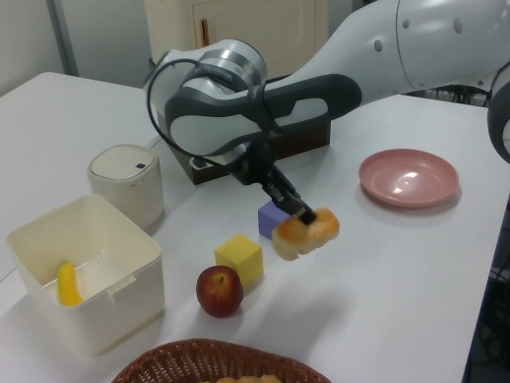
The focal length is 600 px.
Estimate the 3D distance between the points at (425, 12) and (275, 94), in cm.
18.1
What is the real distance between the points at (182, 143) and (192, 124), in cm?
3.7
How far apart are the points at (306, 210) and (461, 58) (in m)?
0.413
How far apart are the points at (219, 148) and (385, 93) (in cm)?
21.3
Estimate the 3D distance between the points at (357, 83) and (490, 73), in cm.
13.7
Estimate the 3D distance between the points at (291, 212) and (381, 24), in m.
0.373
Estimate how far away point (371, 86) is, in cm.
66.9
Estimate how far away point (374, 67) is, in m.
0.657
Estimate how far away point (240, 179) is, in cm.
92.3
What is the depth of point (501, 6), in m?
0.596
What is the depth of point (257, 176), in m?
0.909
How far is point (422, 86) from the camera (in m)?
0.661
